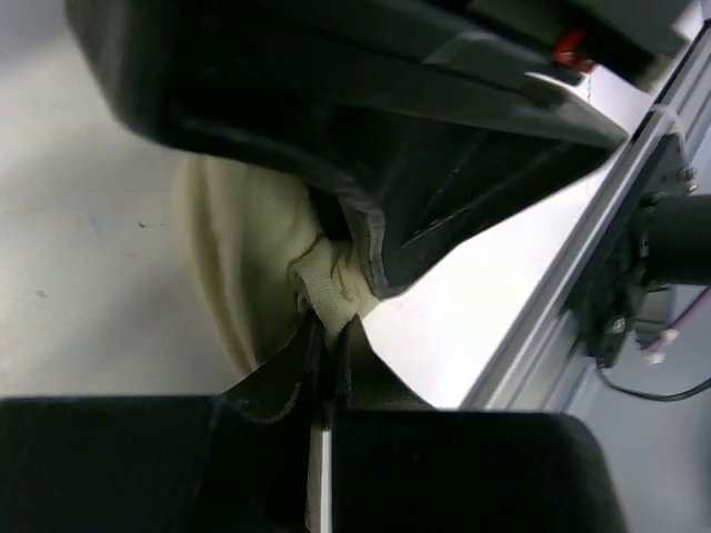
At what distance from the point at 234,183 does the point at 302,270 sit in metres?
0.033

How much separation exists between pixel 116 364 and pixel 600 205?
0.299m

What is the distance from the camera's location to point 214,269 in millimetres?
131

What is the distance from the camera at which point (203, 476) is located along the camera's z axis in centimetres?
3.2

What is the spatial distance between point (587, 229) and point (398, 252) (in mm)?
225

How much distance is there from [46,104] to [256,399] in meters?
0.092

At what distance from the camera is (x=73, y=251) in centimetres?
11.1

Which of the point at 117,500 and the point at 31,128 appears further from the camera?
the point at 31,128

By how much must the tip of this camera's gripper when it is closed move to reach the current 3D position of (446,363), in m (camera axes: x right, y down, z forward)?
(0.049, 0.026, 0.054)

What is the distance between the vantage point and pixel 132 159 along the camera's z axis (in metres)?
0.118

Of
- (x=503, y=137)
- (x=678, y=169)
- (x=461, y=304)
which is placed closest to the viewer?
(x=503, y=137)

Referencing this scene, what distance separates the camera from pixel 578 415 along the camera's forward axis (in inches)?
10.90

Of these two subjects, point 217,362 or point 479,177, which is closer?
point 479,177

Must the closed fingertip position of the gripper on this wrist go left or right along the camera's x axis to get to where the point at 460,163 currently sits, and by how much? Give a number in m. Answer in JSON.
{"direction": "right", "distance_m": 0.028}

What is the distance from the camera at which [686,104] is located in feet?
1.255

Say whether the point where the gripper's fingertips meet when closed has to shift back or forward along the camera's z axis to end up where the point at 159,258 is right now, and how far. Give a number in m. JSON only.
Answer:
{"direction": "back", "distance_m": 0.025}

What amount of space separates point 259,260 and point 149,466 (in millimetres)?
104

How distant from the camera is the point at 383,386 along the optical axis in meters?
0.083

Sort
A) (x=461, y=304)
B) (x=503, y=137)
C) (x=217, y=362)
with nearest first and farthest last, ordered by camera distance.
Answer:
(x=503, y=137)
(x=217, y=362)
(x=461, y=304)

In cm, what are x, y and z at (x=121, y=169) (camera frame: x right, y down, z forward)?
(-6.3, -2.7, 11.7)

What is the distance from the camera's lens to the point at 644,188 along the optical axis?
0.310 meters

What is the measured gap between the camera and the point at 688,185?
0.368 m

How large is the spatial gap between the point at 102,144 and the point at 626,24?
117mm

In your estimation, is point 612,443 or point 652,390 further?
point 652,390

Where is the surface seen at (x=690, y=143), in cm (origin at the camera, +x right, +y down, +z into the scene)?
(31.0, -11.6, 39.5)

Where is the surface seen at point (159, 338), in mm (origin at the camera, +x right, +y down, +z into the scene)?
(-56, 20, 125)

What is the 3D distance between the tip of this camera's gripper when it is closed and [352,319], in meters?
0.017
